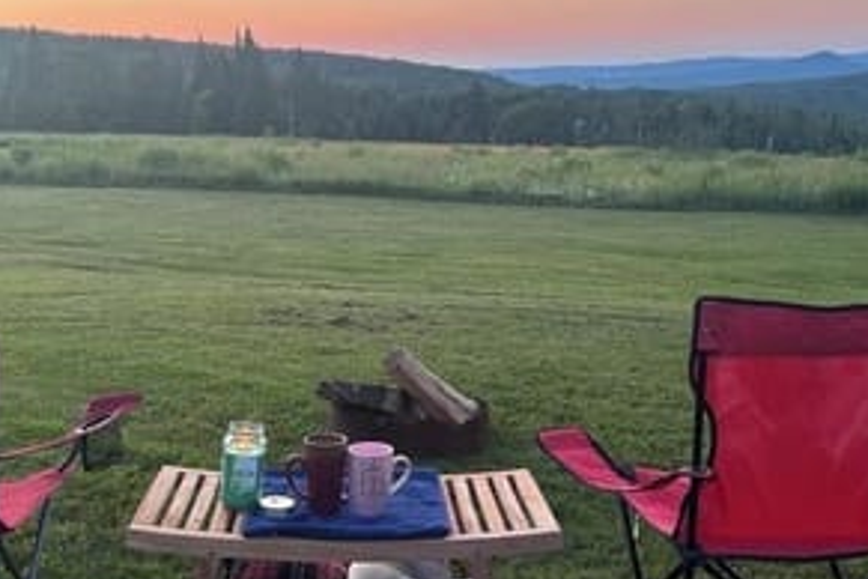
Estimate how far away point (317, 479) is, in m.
2.889
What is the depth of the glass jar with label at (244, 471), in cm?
291.6
